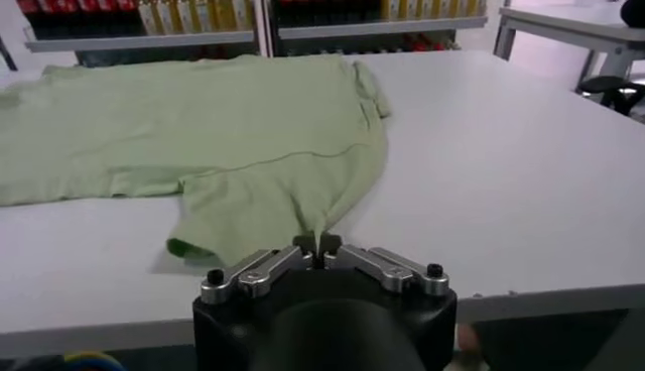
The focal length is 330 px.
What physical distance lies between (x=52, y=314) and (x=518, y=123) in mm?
441

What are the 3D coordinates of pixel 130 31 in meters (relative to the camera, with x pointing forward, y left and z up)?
(1.317, 0.788, 0.624)

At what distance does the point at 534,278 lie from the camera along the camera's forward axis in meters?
0.198

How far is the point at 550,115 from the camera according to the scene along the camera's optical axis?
0.384 meters

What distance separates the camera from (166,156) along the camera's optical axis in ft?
1.085

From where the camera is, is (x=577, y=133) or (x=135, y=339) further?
(x=577, y=133)

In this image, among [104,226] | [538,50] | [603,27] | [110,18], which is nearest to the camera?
[104,226]

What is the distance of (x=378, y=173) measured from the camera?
299mm

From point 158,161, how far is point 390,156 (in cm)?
22.7

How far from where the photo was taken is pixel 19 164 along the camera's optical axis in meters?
0.330

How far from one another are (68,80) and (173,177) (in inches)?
16.90

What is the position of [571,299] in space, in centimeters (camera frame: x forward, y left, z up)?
(19.6, -14.8, -6.8)

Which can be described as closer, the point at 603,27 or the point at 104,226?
the point at 104,226

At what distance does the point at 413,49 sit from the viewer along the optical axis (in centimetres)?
149.5

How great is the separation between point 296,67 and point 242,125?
233mm

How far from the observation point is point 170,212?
267mm

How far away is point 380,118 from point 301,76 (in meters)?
0.195

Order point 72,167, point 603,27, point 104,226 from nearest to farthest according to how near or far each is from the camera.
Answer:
1. point 104,226
2. point 72,167
3. point 603,27

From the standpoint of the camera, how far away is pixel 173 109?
0.441 m

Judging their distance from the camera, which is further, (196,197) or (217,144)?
(217,144)

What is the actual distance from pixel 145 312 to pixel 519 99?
46.9 centimetres

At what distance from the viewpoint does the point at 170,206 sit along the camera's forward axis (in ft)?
0.899

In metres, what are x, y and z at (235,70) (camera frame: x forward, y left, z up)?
(0.573, 0.158, 0.203)
